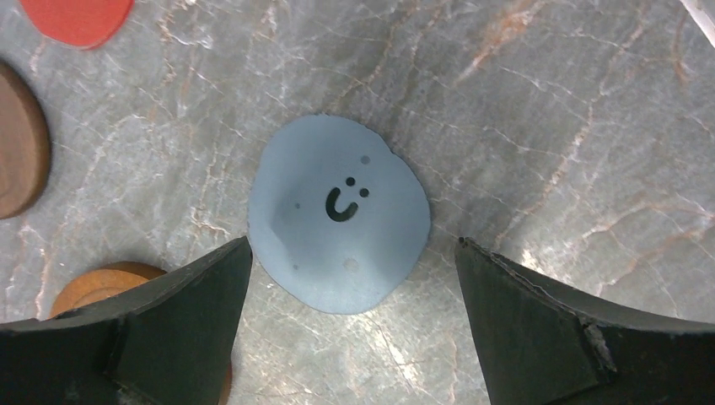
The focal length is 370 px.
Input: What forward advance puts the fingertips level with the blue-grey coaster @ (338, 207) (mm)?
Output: Around 19 millimeters to go.
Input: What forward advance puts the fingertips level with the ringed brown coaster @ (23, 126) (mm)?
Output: Around 65 millimeters to go.
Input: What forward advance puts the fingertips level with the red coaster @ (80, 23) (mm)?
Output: Around 94 millimeters to go.
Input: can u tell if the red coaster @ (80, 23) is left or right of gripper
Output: Left.
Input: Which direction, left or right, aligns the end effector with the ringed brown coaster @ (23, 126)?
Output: I'd say left.
